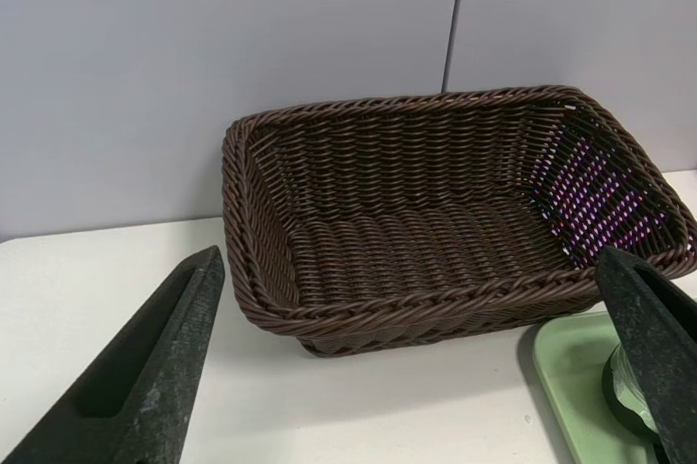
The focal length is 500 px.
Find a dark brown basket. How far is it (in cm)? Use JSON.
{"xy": [426, 209], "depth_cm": 45.2}
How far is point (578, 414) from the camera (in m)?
0.34
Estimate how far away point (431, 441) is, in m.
0.33
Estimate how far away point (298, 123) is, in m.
0.38
